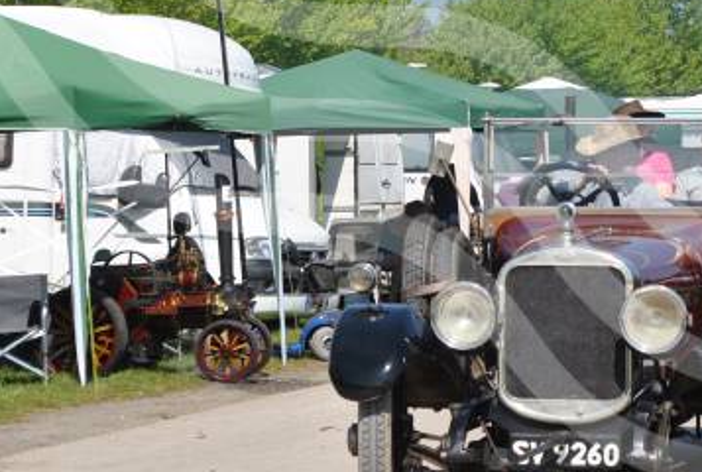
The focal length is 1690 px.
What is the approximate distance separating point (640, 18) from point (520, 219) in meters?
66.0

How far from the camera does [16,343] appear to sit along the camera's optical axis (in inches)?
518

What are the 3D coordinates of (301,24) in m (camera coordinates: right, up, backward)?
(-1.19, 5.13, -41.04)

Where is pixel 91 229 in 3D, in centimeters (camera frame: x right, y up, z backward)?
(-261, 7, -1729)

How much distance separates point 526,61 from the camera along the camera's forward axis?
54930 mm

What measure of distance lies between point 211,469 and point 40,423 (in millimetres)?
2493

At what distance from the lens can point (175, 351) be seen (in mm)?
15047

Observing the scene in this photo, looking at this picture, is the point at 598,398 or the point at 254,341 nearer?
the point at 598,398

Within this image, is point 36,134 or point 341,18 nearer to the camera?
point 36,134

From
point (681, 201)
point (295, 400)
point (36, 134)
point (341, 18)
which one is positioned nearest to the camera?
point (681, 201)

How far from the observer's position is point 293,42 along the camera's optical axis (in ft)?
132

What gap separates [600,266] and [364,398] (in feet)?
3.75

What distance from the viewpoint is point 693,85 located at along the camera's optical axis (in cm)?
7153

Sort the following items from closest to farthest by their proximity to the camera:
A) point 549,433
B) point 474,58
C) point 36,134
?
point 549,433 → point 36,134 → point 474,58

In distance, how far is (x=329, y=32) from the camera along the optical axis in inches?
1603

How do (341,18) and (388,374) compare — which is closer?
(388,374)

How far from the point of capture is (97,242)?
15970mm

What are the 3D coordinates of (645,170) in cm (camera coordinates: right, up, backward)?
(153, 34, -870)

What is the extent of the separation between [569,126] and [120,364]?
655 cm

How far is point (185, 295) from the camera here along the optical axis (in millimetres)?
14197

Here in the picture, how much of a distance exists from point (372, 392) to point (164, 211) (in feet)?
37.9

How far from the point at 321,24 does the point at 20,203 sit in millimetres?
24901

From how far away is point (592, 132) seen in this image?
8915 millimetres
